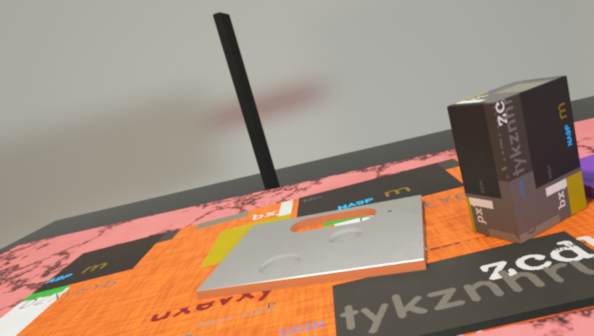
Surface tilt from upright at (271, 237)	90°
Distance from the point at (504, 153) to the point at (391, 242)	11.2 centimeters
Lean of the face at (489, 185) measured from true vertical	0°
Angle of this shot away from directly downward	79°
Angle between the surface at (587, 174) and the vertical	90°
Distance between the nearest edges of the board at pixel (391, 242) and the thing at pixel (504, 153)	3.8 centimeters
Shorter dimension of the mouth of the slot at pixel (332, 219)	3.8 centimeters
